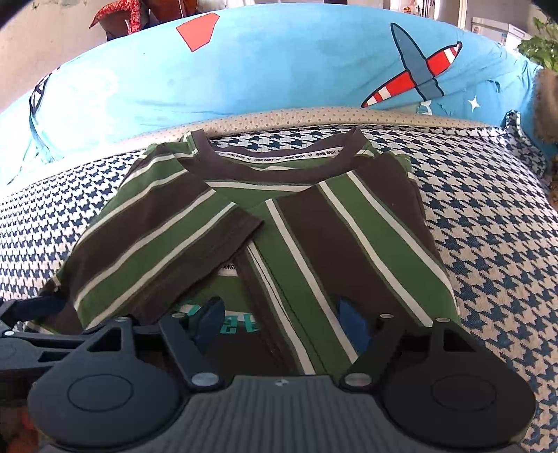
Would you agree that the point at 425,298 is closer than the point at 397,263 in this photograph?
Yes

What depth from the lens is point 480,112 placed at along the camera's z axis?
29.3cm

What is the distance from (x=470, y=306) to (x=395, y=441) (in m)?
0.159

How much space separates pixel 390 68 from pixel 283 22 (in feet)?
0.512

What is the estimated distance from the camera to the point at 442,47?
9.64 inches

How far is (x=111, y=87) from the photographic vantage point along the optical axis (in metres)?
0.273

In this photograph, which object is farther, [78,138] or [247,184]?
[78,138]

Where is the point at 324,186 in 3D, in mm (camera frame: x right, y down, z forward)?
(37, -47, 215)

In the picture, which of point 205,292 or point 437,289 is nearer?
point 437,289

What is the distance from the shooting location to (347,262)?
173mm

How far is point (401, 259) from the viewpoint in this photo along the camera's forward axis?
16.3 cm

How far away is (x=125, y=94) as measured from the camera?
28.4cm

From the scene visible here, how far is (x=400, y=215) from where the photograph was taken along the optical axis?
18.0 centimetres

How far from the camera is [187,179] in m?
0.236

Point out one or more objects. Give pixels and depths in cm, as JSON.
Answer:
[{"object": "bright blue cushion", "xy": [279, 70], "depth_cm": 28.4}, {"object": "houndstooth bed cover", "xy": [488, 223], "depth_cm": 18.7}]

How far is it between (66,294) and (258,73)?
1.097 feet

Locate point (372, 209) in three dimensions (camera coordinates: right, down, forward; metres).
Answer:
(0.072, -0.025, 0.193)

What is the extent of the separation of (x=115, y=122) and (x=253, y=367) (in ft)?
1.267
